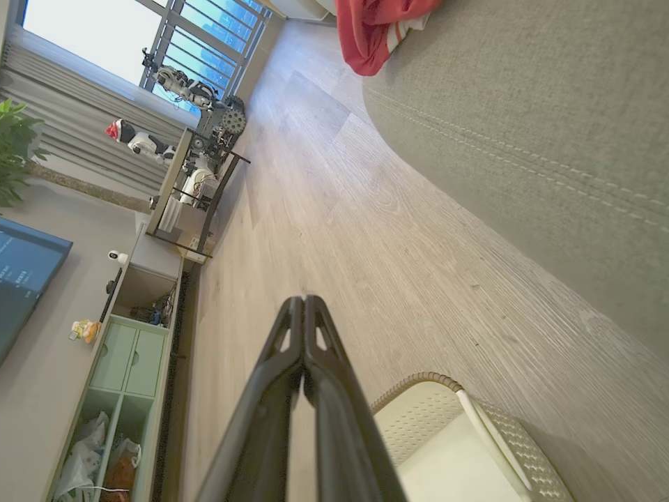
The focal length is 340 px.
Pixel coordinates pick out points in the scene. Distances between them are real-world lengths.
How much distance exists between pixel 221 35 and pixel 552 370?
3.915 m

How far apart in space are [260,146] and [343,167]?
1.308 m

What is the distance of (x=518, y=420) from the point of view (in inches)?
19.33

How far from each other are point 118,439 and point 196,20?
355.1cm

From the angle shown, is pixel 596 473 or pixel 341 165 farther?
pixel 341 165

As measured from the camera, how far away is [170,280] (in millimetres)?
2271

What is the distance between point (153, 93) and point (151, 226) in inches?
75.66

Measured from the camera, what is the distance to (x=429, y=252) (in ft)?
2.385

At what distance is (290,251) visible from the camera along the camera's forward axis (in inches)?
51.18

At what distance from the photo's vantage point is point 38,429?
151.2 centimetres

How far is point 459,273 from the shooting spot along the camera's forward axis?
65.1 cm

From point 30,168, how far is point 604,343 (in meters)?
3.628

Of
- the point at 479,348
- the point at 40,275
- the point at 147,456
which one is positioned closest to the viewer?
the point at 479,348

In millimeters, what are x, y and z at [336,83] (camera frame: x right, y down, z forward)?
(6, -723, 1518)

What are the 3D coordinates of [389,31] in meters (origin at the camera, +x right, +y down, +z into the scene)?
(0.053, -0.211, 0.341)

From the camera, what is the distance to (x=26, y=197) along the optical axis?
8.569ft

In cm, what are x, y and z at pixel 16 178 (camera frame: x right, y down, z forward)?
(-263.4, -60.0, 262.6)

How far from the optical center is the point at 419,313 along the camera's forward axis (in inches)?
27.34

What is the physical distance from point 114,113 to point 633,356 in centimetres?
391.5

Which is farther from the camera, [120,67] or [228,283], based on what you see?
[120,67]

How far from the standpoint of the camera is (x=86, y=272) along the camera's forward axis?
2.349 meters

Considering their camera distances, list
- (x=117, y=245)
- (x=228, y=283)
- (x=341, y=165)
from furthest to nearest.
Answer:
(x=117, y=245), (x=228, y=283), (x=341, y=165)

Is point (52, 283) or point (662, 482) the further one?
point (52, 283)
